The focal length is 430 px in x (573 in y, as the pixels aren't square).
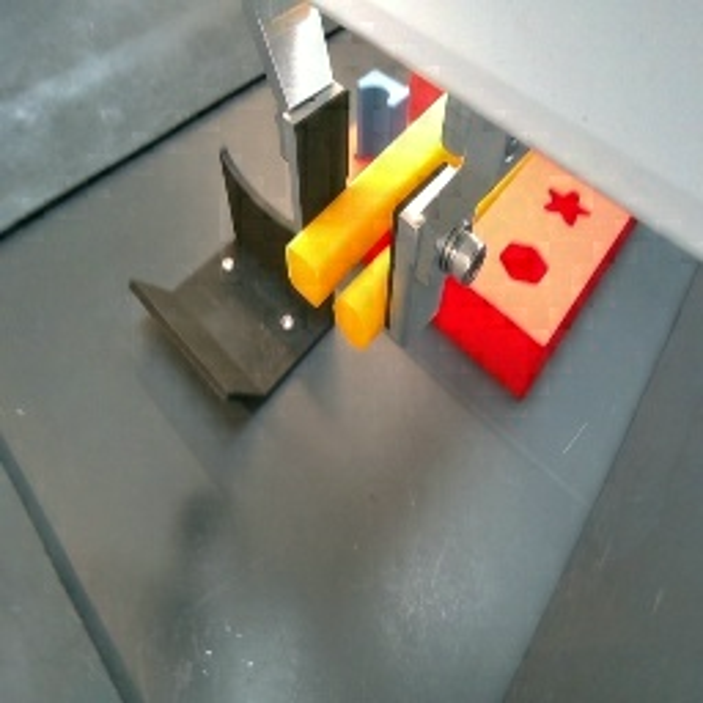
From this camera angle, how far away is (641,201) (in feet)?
0.20

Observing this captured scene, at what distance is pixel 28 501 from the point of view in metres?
0.28

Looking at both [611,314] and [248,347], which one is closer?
[248,347]

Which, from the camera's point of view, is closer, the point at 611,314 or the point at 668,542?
the point at 668,542

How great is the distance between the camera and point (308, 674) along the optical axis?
23.5 cm

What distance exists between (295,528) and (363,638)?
6.5 cm

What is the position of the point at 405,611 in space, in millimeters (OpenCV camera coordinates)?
(36, 115, 251)

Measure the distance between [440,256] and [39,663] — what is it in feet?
0.81

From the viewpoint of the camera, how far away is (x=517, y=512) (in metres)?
0.28

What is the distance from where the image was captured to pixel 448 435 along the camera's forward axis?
0.31 meters

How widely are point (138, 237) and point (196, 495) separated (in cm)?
21.9

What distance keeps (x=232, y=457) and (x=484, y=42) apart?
267 mm

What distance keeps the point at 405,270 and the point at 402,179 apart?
2.00 inches

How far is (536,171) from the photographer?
1.217 feet

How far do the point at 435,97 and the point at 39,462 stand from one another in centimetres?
38.1

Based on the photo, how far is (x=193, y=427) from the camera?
1.016ft

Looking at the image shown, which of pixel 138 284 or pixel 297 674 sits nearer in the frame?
pixel 297 674

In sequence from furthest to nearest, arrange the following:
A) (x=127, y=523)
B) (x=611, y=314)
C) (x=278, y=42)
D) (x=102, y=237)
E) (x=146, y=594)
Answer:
(x=102, y=237)
(x=611, y=314)
(x=127, y=523)
(x=146, y=594)
(x=278, y=42)

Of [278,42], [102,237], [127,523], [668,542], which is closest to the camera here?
[278,42]

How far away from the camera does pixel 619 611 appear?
218 millimetres

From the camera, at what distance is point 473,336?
325 mm

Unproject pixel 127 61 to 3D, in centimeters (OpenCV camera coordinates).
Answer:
(-23.6, -23.8, 46.4)

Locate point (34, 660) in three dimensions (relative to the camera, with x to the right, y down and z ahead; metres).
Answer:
(-0.155, 0.117, 0.214)
